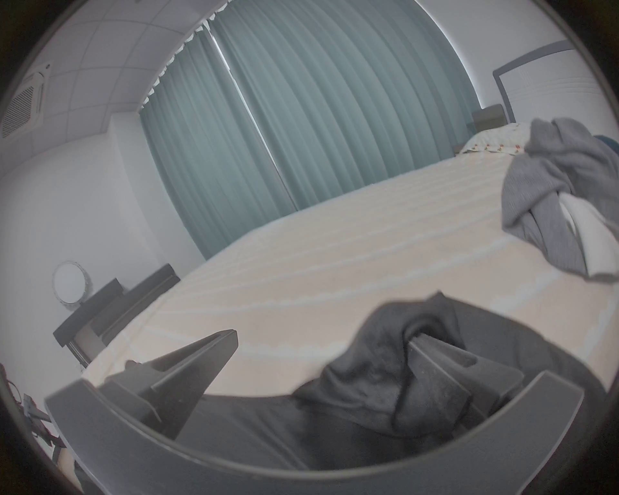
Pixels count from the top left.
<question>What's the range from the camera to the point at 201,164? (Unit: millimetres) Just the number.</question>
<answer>1482</answer>
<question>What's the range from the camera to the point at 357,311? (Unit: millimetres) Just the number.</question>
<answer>156</answer>
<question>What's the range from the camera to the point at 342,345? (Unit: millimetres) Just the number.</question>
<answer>128</answer>
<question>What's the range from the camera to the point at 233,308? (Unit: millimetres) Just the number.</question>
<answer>270</answer>
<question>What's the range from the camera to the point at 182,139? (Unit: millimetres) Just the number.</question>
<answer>1373</answer>
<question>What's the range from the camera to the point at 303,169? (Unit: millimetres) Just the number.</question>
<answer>1277</answer>
